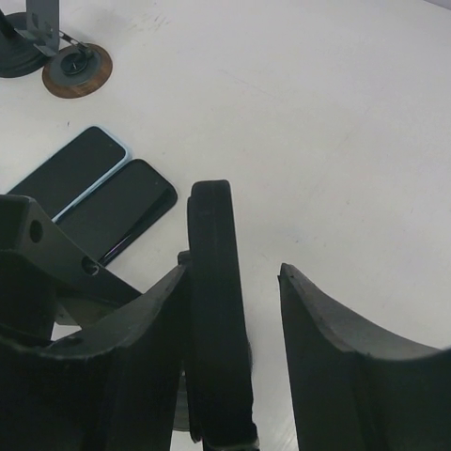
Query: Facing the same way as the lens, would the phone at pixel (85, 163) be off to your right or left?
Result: left
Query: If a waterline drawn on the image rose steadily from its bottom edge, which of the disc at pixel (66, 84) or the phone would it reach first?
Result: the phone
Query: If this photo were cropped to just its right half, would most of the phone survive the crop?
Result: no
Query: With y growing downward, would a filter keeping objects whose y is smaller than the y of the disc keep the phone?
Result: no
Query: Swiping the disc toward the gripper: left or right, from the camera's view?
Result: right
